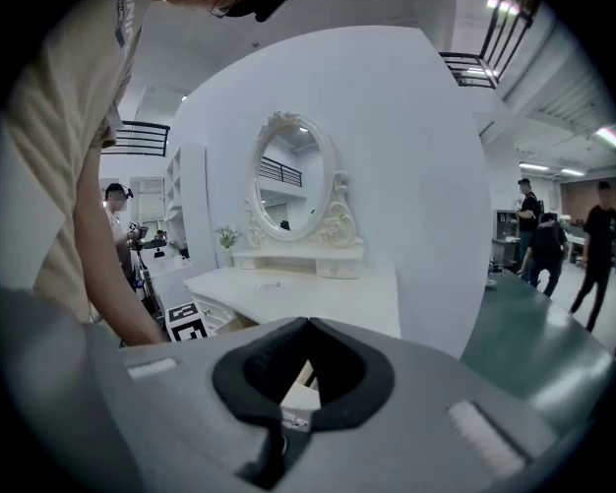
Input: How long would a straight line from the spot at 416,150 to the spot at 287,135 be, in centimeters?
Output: Best guess: 67cm.
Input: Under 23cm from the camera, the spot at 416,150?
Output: no
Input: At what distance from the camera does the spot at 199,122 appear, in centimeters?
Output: About 129cm from the camera.
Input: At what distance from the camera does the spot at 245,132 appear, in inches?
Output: Approximately 35in.
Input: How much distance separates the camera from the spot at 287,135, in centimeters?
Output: Around 73cm.
